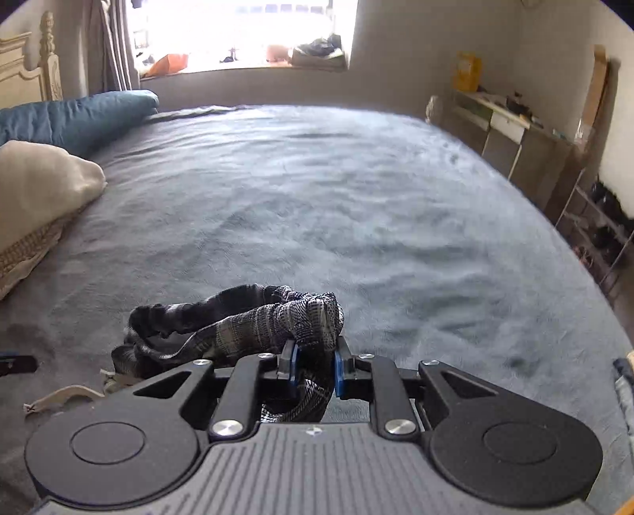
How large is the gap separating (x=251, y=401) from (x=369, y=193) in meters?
0.594

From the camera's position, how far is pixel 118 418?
51 mm

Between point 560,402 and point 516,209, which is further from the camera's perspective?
point 516,209

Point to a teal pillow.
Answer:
[75,115]

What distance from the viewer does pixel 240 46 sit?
174.8 cm

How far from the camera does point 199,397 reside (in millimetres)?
71

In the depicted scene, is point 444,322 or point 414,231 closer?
point 444,322

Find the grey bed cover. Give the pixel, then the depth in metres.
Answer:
[356, 206], 0.567 metres

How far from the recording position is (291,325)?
0.422 ft

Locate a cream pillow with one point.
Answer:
[35, 185]

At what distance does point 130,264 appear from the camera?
0.420 m

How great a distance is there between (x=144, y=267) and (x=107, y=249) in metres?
0.118

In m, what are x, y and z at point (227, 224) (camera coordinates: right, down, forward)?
(-0.165, -0.088, 0.497)

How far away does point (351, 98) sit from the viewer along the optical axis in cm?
163.6

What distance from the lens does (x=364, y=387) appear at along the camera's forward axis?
90mm

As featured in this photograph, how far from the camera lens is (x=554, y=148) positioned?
3.732ft

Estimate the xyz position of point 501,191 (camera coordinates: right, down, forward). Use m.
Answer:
(0.527, -0.244, 0.724)

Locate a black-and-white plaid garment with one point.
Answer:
(253, 321)

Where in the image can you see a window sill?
[246,59]

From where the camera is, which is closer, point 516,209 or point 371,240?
point 371,240

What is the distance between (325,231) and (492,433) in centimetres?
46.4

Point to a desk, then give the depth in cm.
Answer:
[515,126], 114.0 cm

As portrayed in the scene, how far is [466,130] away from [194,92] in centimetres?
175.7
